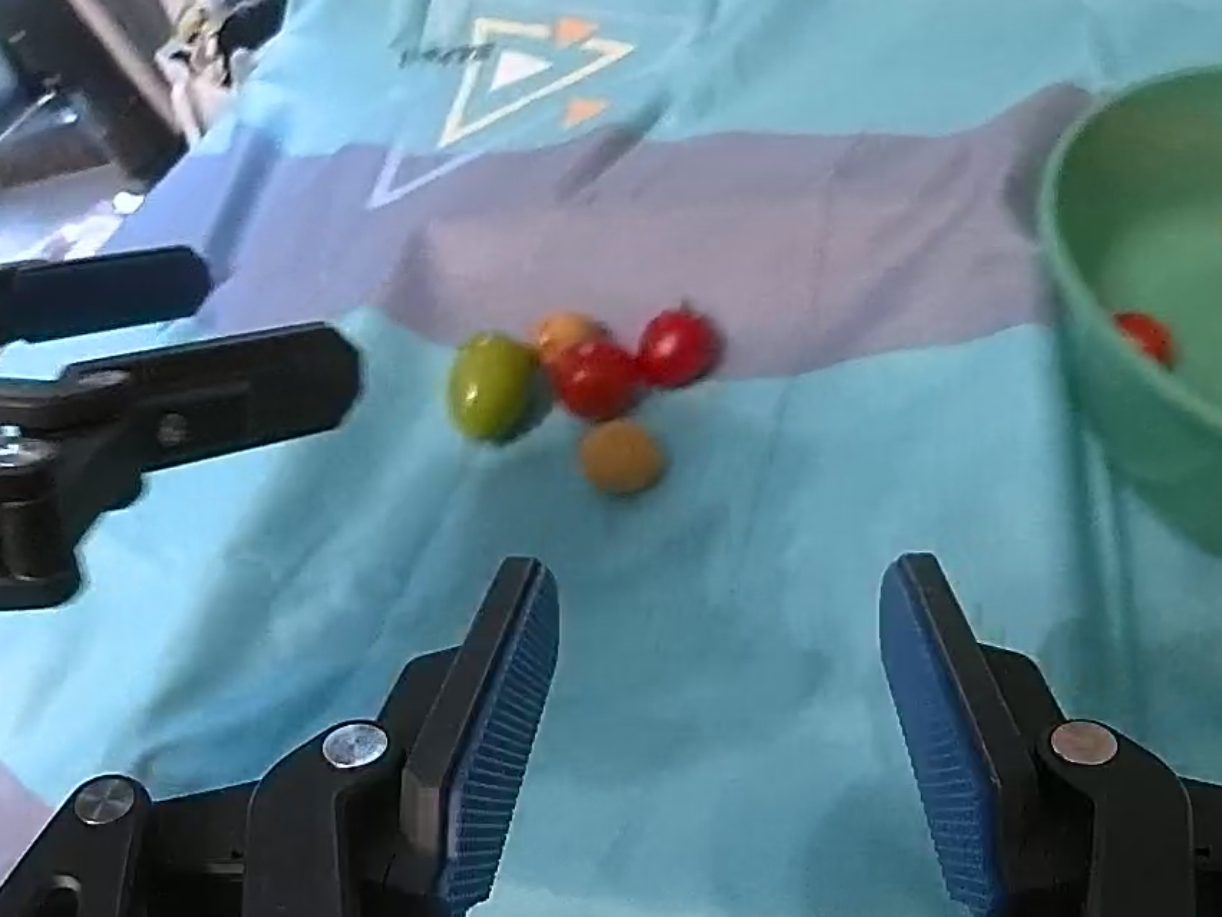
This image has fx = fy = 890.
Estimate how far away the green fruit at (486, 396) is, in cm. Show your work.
Actual span ~ 4.0 cm
Edge pixels: (477, 438), (501, 335)
Span in the image = sqrt((501 - 477)**2 + (438 - 335)**2) = 106 px
Depth = focal length * actual span / span in the image = 890 * 4.0 / 106 = 33.6 cm
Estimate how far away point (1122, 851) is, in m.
0.060
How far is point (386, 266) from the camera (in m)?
0.386
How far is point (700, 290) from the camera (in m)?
0.354
